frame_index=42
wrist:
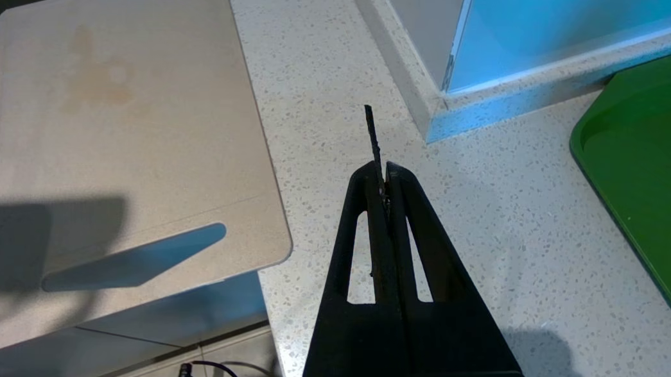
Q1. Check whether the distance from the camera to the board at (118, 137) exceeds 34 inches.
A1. No.

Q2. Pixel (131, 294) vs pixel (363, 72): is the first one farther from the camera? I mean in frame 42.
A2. No.

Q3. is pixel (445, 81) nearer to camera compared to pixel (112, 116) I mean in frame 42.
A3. Yes.

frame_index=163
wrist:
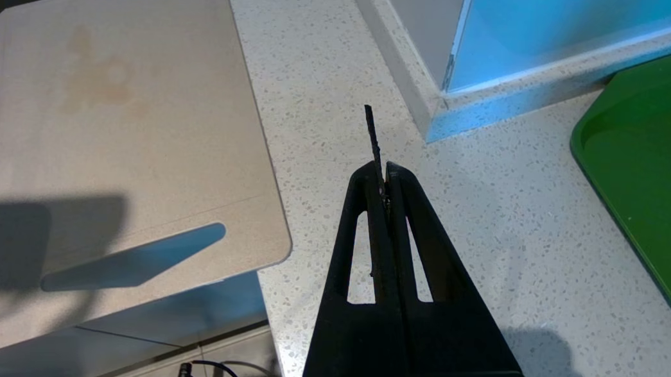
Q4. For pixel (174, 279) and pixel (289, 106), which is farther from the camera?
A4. Pixel (289, 106).

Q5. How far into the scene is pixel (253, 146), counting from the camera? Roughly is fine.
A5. Around 15 inches.

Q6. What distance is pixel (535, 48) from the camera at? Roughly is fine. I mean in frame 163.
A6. Around 13 inches.

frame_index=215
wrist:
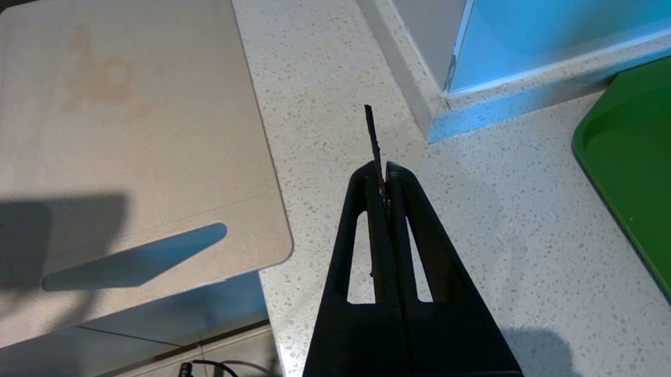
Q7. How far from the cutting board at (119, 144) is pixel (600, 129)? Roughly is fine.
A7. Around 17 inches.

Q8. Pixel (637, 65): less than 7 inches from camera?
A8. No.

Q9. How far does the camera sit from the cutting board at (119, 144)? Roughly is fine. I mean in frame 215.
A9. Around 15 inches.

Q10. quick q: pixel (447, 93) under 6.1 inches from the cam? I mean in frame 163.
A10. No.

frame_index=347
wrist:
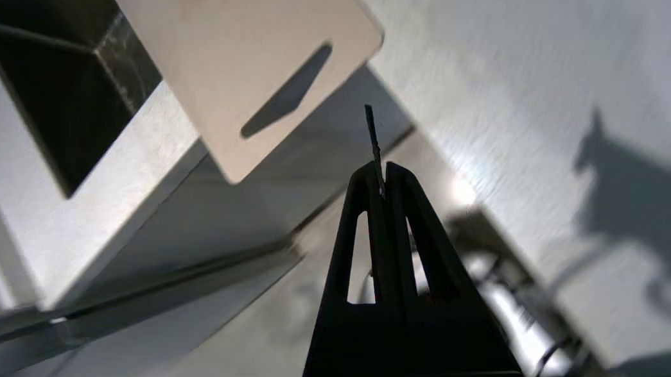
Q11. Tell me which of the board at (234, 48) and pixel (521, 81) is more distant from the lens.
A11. The board at (234, 48).

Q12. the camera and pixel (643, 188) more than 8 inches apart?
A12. Yes.

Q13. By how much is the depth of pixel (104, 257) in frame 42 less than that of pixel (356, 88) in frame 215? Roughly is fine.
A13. 3 inches.

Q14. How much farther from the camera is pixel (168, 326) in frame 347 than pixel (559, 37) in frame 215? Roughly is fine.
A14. 27 inches.

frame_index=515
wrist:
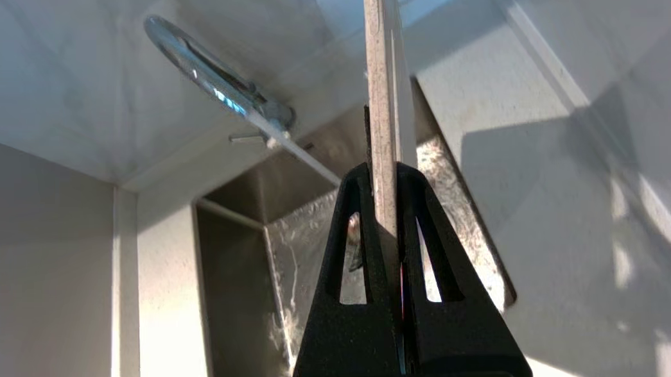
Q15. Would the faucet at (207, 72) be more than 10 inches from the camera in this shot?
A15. Yes.

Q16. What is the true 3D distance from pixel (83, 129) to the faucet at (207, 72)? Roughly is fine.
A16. Around 15 inches.

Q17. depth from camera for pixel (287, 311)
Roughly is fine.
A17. Around 38 inches.

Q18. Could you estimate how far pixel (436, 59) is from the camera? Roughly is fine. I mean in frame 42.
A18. Around 13 inches.

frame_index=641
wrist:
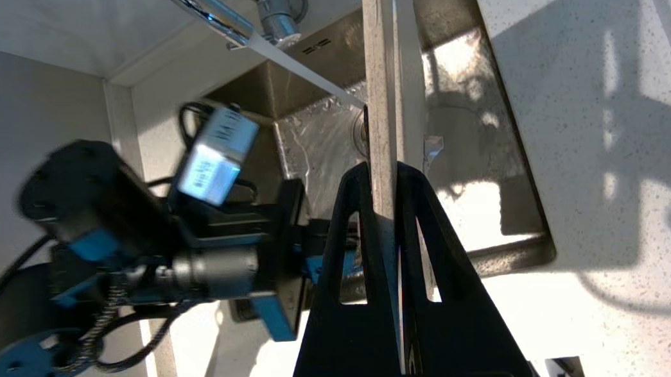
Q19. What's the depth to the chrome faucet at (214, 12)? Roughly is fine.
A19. Around 16 inches.

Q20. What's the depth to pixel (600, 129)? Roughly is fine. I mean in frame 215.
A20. Around 15 inches.

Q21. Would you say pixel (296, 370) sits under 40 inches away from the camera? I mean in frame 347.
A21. No.

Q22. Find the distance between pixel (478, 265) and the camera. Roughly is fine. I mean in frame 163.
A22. Around 13 inches.

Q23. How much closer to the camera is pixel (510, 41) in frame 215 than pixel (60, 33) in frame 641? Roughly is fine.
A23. 15 inches.

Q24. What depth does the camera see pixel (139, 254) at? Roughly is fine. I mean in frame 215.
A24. Around 13 inches.

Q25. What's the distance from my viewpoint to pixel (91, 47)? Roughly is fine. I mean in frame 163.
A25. Around 17 inches.

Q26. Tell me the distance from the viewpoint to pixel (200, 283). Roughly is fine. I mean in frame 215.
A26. Around 13 inches.

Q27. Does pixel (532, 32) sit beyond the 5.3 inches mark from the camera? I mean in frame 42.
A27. Yes.

